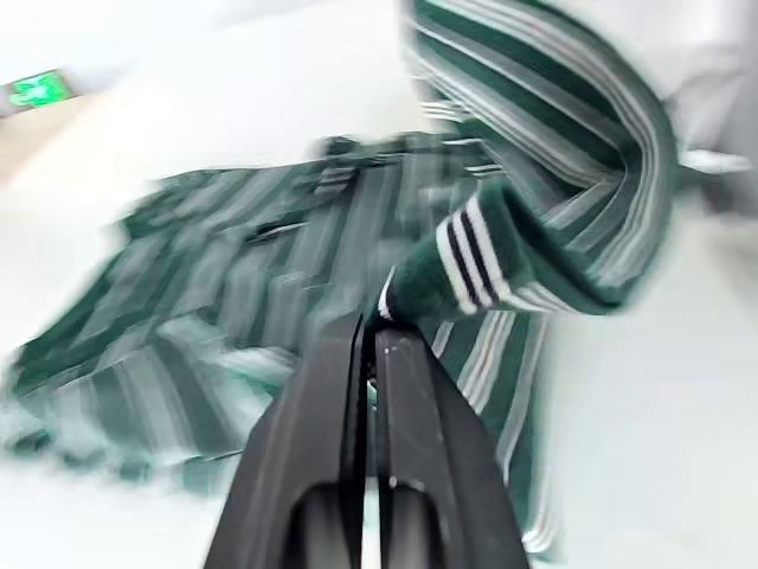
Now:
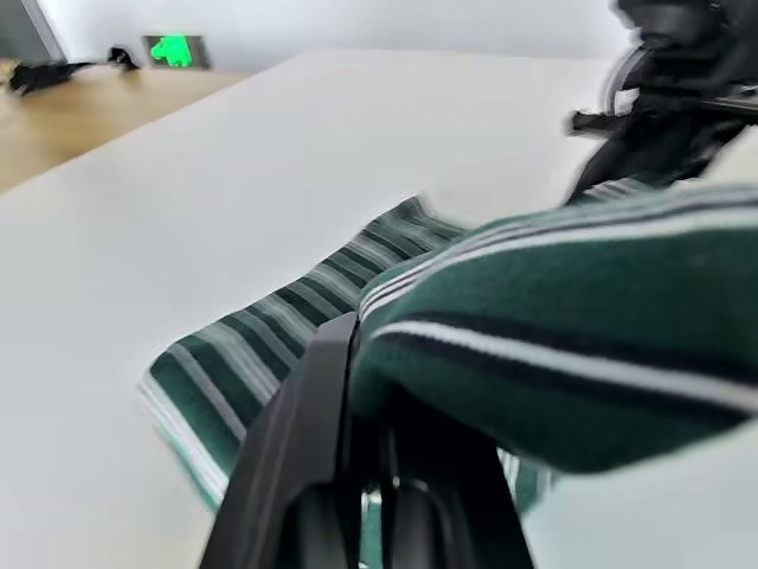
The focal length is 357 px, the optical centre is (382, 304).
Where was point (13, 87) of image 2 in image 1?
out of view
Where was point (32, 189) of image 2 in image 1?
out of view
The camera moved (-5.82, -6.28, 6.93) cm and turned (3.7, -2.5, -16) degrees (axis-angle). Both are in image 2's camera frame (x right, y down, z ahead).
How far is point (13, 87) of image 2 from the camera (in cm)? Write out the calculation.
Match in image 1: out of view, so can't triangulate
Depth ~ 58.6 cm
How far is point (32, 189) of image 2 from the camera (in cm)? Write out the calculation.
Match in image 1: out of view, so can't triangulate
Depth ~ 33.8 cm
